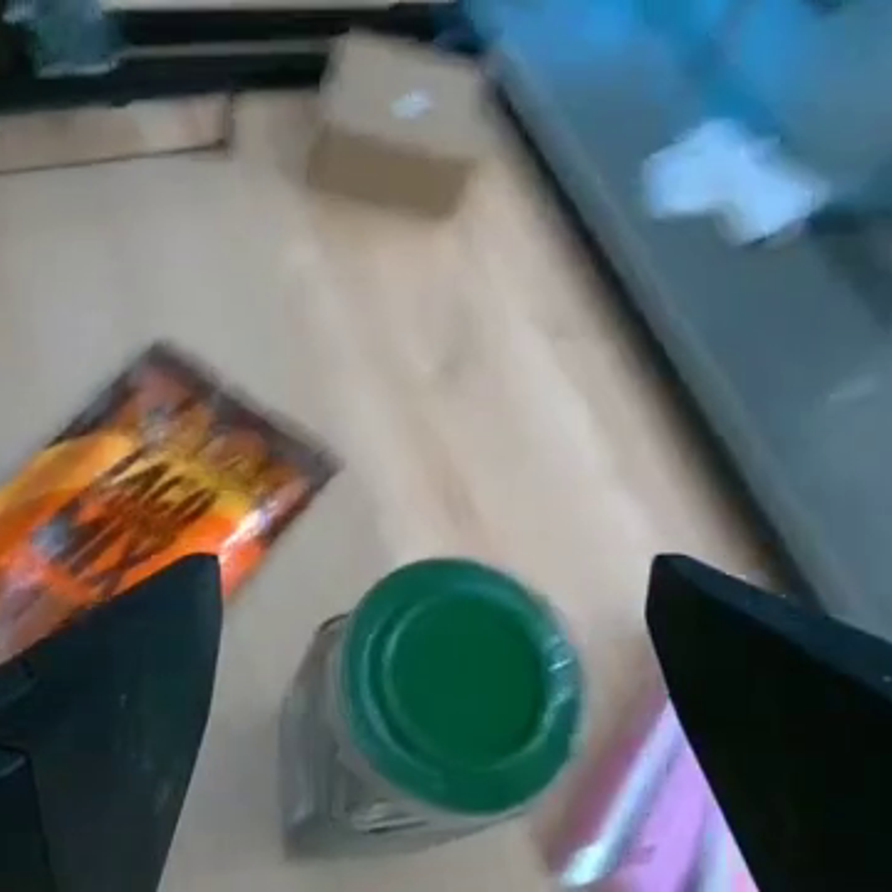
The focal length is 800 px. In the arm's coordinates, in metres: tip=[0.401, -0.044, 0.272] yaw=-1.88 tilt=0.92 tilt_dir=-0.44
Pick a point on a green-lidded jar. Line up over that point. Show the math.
Green-lidded jar: at (434, 695)
Where the gripper would land: (397, 648)
Error right in the image ≈ 0.006 m
Error up in the image ≈ -0.006 m
Image right, in the arm's axes = (cos(yaw), sin(yaw)) = (cos(-1.88), sin(-1.88)) = (-0.304, -0.953)
Image up, in the arm's axes = (-sin(yaw), cos(yaw)) = (0.953, -0.304)
Move = error right × image right + error up × image up = 0.006 × (-0.304, -0.953) + (-0.006) × (0.953, -0.304) = (-0.008, -0.004) m
Goal = tip + move = (0.401, -0.044) + (-0.008, -0.004) = (0.393, -0.048) m
Length of the move = √((-0.008)² + (-0.004)²) = 0.009 m
Lined up already (within 0.02 m)? 0.009 < 0.02, so yes
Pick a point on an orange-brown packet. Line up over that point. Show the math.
Orange-brown packet: at (177, 474)
Where the gripper would land: (397, 648)
Error right in the image ≈ -0.048 m
Error up in the image ≈ 0.087 m
Image right, in the arm's axes = (cos(yaw), sin(yaw)) = (cos(-1.88), sin(-1.88)) = (-0.304, -0.953)
Image up, in the arm's axes = (-sin(yaw), cos(yaw)) = (0.953, -0.304)
Move = error right × image right + error up × image up = -0.048 × (-0.304, -0.953) + 0.087 × (0.953, -0.304) = (0.098, 0.019) m
Goal = tip + move = (0.401, -0.044) + (0.098, 0.019) = (0.499, -0.025) m
Length of the move = √(0.098² + 0.019²) = 0.100 m
Lined up already (within 0.02 m)? 0.100 ≥ 0.02, so no
